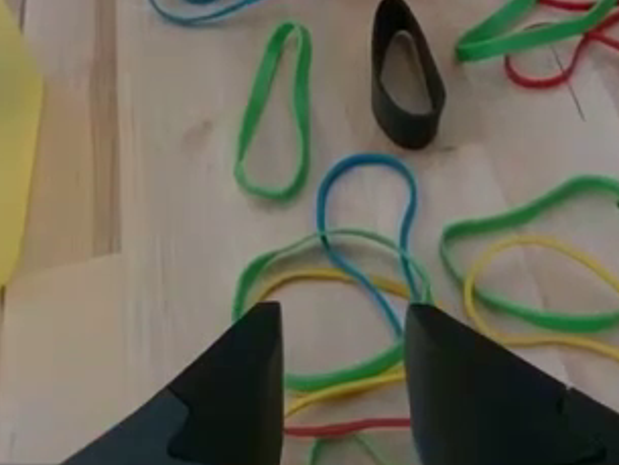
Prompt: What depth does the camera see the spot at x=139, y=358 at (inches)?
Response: 8.2 in.

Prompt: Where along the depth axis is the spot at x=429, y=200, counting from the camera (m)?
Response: About 0.220 m.

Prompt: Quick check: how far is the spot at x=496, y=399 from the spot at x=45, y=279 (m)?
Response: Somewhere around 0.190 m.

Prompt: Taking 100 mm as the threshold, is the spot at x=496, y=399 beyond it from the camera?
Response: no

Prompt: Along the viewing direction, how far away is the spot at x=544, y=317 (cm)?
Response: The spot at x=544, y=317 sits about 19.3 cm away.

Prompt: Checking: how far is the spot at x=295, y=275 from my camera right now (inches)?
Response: The spot at x=295, y=275 sits about 8.4 in away.

